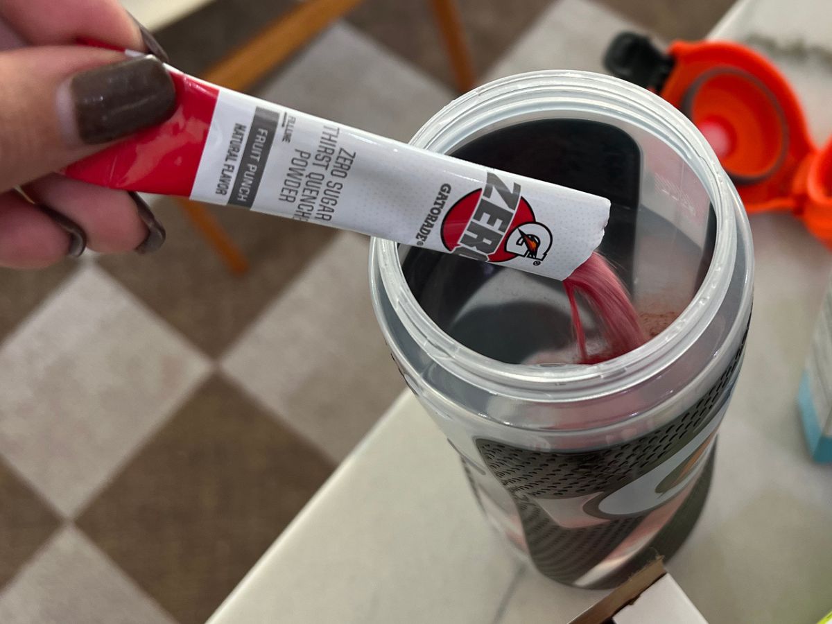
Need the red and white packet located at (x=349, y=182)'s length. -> 119 mm end to end.
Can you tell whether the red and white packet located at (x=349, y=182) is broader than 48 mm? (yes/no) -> no
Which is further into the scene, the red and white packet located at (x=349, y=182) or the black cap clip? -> It's the black cap clip.
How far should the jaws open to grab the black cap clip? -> Somewhere near 16 mm.
